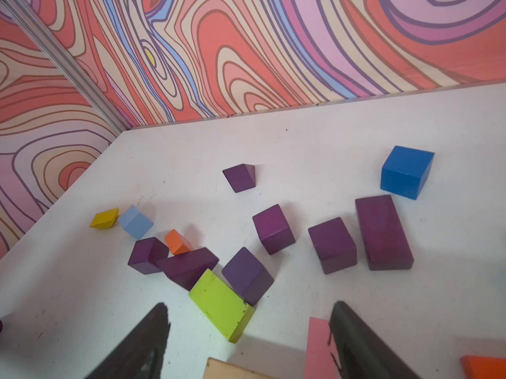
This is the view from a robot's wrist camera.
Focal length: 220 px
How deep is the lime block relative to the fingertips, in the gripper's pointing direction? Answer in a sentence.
Only counting the approach direction, the lime block is forward of the fingertip plane by 6.9cm.
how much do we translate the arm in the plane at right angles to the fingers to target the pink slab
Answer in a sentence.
The planar move that aligns the end effector with the pink slab is 4.3cm to the right and 5.8cm down.
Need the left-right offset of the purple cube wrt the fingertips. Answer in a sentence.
The lateral move that lines the hand up with the purple cube is 0.3cm to the left.
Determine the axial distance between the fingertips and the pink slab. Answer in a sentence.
The forward distance from the fingertips along the tool axis to the pink slab is 1.9cm.
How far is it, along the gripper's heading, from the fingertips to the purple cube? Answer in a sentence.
The fingertips would come level with the purple cube after a forward move of 7.5cm.
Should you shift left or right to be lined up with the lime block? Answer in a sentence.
Horizontally, the lime block is offset from the gripper to the left.
